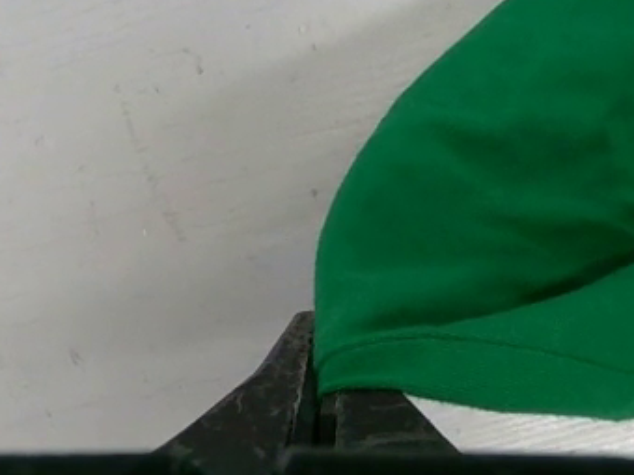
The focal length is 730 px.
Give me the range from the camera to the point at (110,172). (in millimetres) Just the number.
281
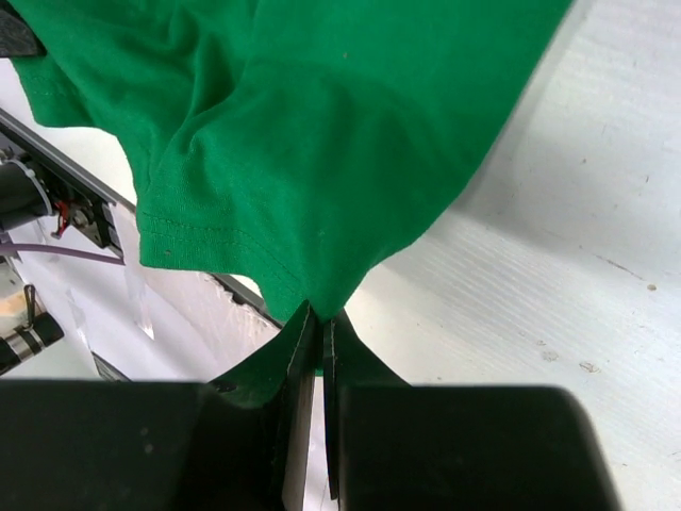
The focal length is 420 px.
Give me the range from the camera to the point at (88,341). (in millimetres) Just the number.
785
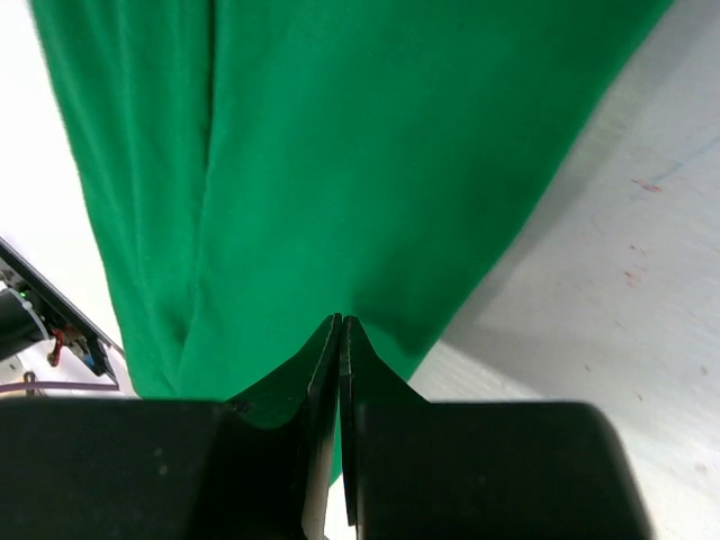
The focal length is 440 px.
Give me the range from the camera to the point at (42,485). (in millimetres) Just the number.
30
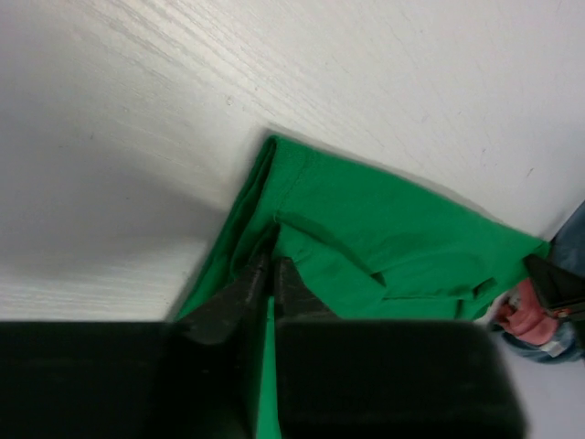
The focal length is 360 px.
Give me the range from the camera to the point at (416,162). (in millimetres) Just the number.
205
